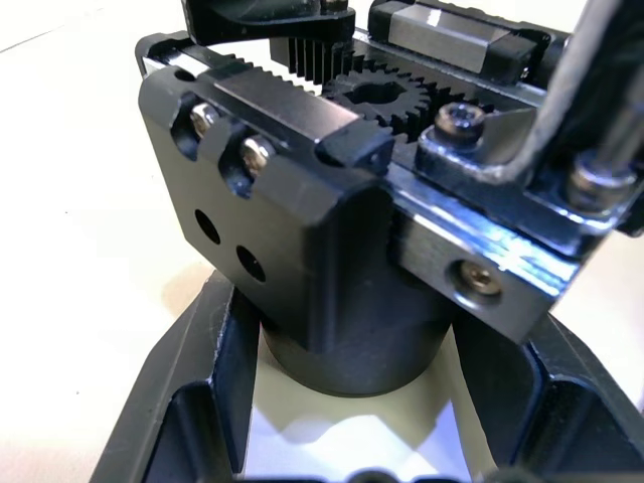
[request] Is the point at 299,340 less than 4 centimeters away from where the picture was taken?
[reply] no
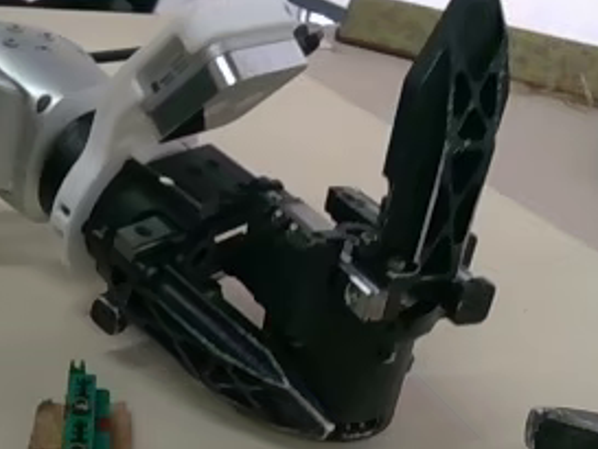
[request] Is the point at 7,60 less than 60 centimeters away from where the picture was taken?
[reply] yes
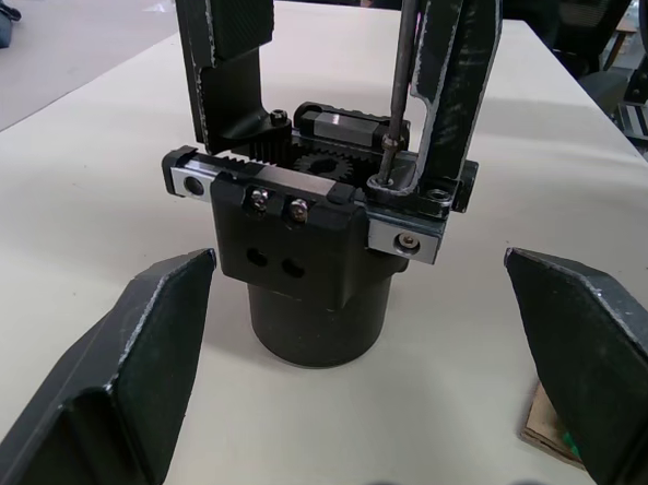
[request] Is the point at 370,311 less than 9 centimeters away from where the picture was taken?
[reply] no
